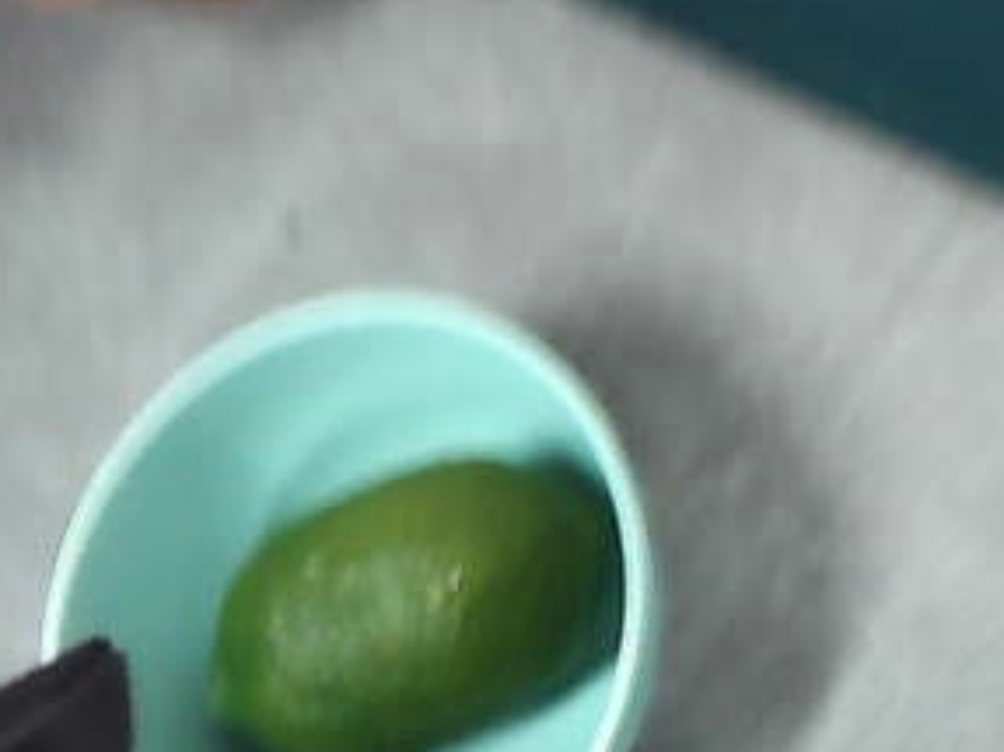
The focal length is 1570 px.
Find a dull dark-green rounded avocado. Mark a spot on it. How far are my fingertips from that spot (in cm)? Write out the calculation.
Where the fingertips would meet: pixel (719, 685), depth ≈ 12.3 cm
Dull dark-green rounded avocado: pixel (418, 606), depth ≈ 28.7 cm
Ahead = object depth − fingertip depth = 28.7 − 12.3 = 16.4 cm
Right of the fingertips ≈ -5.4 cm
Down from the fingertips ≈ 2.5 cm
Straight-line distance = √(ahead² + right² + down²) = √(16.4² + (-5.4)² + 2.5²) = 17.4 cm
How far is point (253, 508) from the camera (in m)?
0.328
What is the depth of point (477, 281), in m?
0.365
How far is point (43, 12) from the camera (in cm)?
43.3
